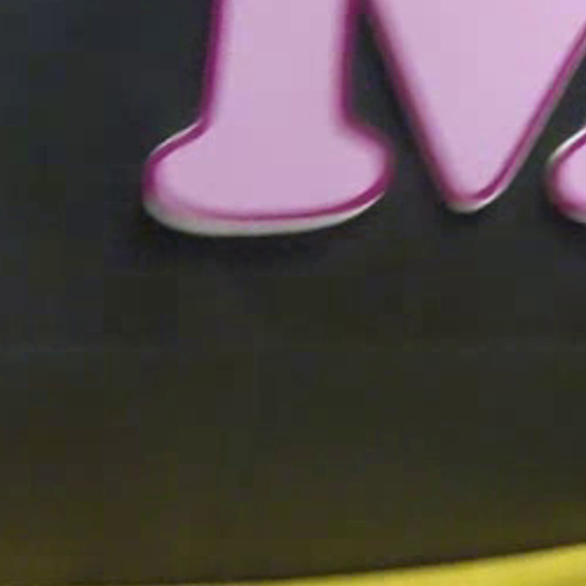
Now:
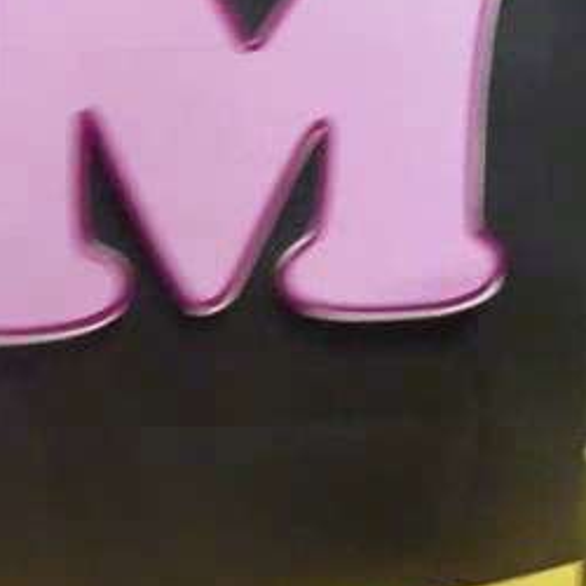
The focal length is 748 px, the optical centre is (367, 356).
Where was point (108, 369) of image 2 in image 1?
[350, 268]
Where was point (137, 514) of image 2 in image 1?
[354, 434]
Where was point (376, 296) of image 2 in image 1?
out of view
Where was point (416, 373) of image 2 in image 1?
out of view
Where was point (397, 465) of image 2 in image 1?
out of view
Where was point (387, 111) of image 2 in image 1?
out of view
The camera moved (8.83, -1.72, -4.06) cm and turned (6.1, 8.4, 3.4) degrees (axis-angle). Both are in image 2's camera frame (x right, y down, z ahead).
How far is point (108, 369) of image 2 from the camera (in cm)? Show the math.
Match in image 1: (350, 268)
Lens distortion: too large to triangulate
Estimated depth ≈ 44.2 cm
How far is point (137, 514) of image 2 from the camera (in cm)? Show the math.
Match in image 1: (354, 434)
Lens distortion: too large to triangulate
Estimated depth ≈ 48.8 cm
